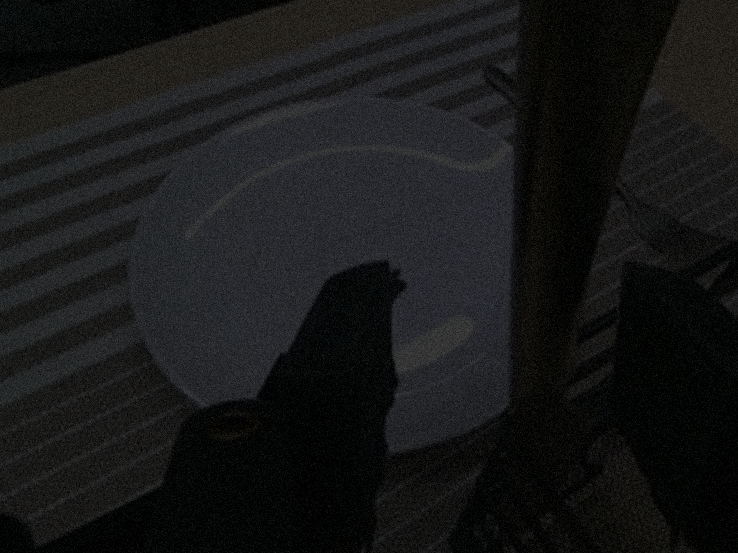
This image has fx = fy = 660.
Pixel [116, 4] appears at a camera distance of 59.3 inches.
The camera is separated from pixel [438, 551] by 9.3 inches.
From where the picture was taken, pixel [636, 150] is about 14.2 inches away.
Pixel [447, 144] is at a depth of 13.7 inches.
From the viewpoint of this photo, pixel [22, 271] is 12.5 inches away.
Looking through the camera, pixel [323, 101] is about 14.0 inches away.
